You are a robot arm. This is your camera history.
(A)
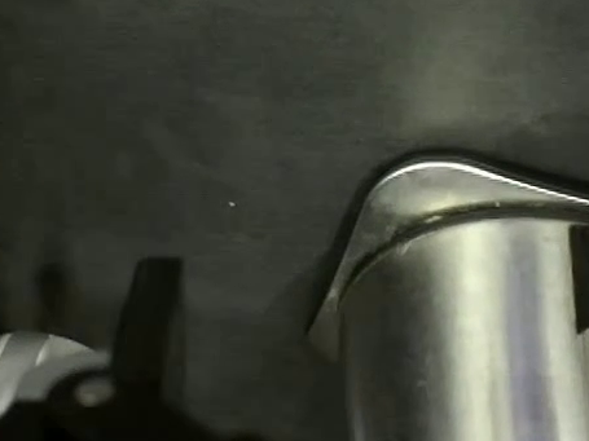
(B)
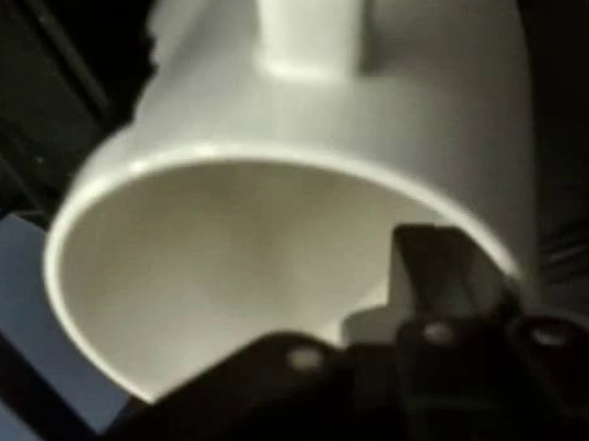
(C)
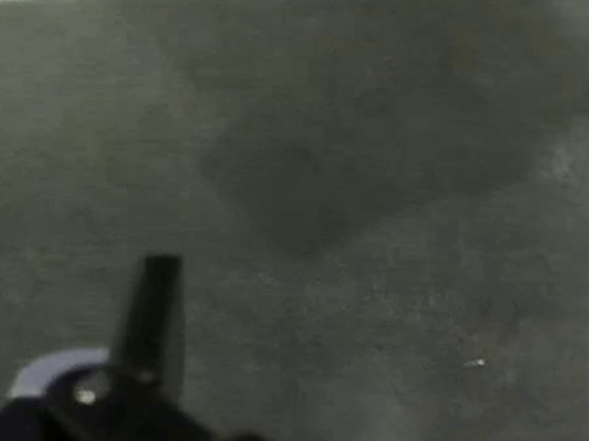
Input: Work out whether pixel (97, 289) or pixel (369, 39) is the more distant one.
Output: Pixel (97, 289)
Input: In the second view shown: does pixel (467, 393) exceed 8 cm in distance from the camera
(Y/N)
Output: Y
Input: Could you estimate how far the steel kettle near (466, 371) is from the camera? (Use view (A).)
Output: 37.0 cm
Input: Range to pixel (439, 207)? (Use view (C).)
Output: 39.5 cm
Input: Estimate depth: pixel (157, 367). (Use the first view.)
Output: 12.5 cm
